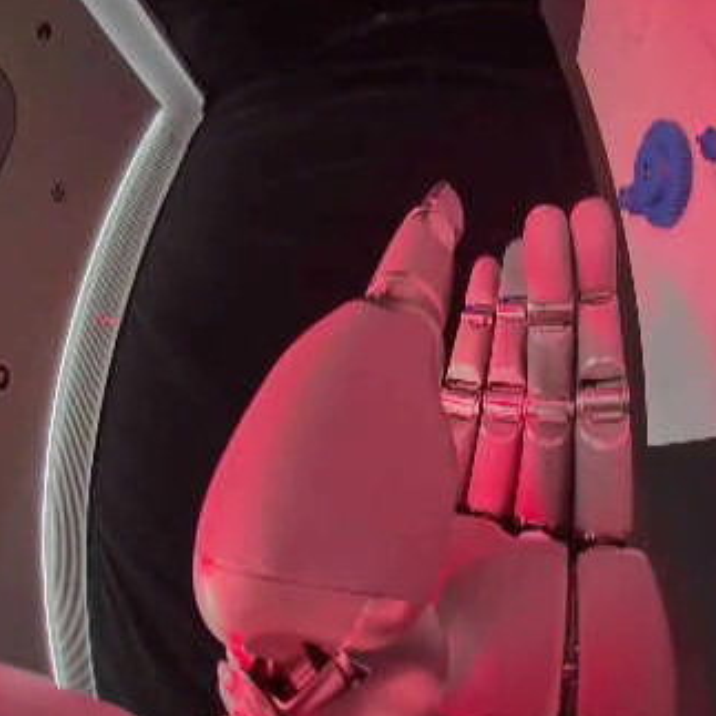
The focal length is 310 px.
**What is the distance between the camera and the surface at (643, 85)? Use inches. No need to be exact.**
5

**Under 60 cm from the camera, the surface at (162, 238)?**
No.

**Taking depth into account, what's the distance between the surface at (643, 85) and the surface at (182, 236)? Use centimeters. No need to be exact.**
138

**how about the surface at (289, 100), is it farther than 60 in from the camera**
No.

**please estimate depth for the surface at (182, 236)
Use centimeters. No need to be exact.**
110

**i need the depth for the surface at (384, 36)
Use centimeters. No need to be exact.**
88

